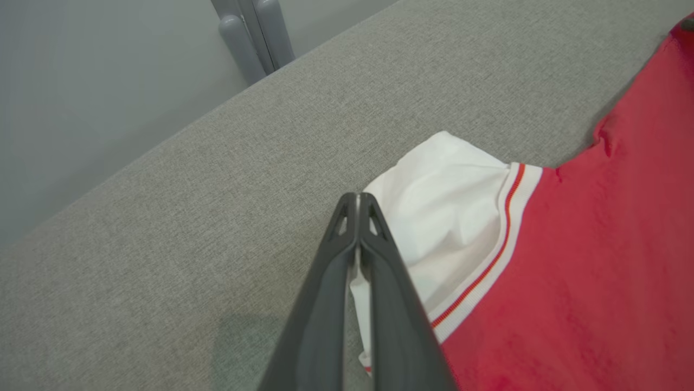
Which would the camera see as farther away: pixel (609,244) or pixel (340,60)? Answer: pixel (340,60)
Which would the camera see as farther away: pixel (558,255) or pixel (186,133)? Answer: pixel (186,133)
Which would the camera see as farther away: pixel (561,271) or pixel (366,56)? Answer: pixel (366,56)
